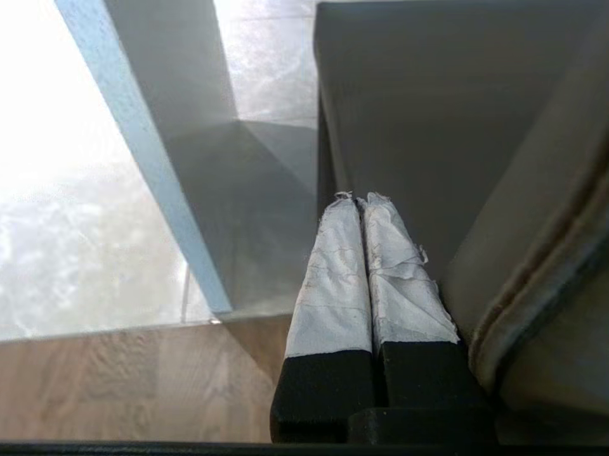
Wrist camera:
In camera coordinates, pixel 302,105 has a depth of 1254 millimetres.
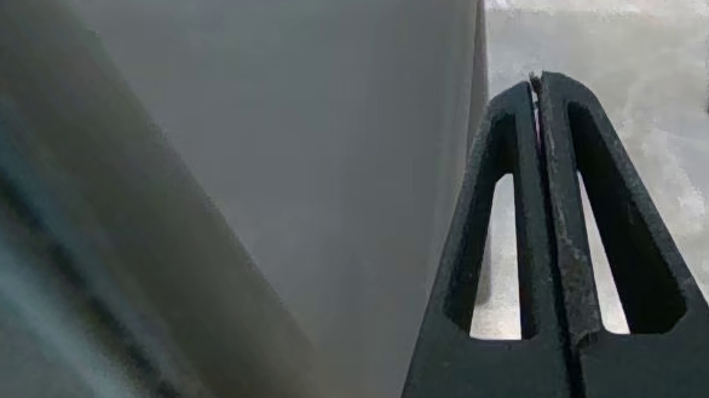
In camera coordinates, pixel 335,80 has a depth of 275 millimetres.
